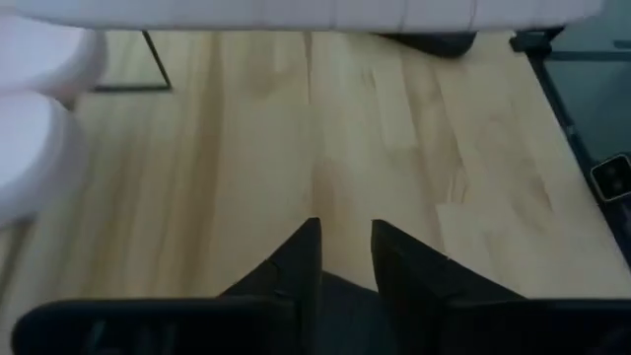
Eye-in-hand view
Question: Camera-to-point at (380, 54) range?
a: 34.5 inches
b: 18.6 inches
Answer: b

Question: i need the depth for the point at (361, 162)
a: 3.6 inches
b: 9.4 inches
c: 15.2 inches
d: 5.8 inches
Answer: c

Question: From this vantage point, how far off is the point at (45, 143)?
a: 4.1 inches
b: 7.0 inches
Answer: b

